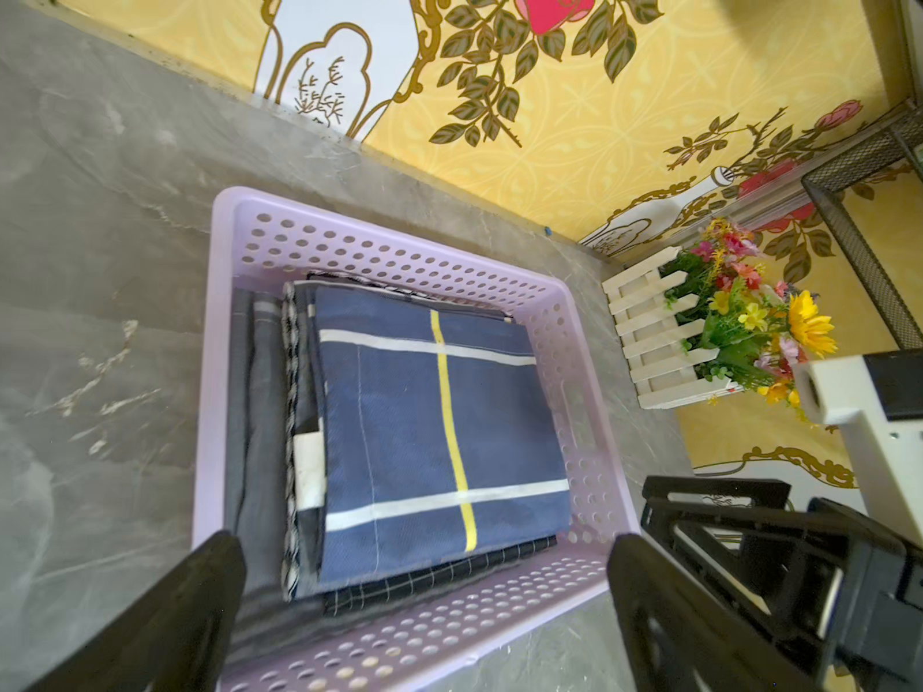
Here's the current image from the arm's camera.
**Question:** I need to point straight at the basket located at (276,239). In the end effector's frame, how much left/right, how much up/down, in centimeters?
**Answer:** Left by 9.8 centimeters and up by 2.4 centimeters.

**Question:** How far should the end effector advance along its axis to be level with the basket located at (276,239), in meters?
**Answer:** 0.202 meters.

